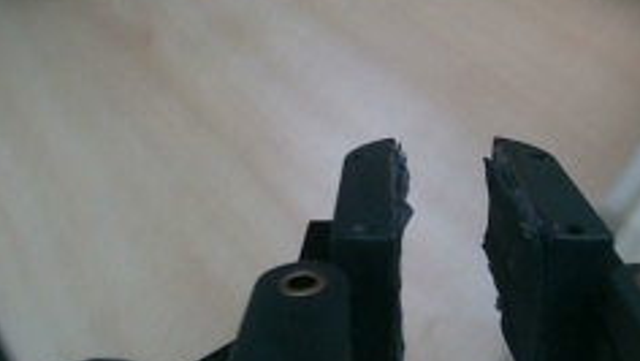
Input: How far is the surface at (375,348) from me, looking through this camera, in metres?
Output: ~0.080 metres
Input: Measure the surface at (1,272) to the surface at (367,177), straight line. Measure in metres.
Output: ~0.172 metres
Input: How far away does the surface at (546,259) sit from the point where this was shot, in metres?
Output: ~0.073 metres
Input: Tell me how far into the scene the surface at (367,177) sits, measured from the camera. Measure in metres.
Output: ~0.093 metres
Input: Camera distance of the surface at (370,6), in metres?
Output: ~0.251 metres
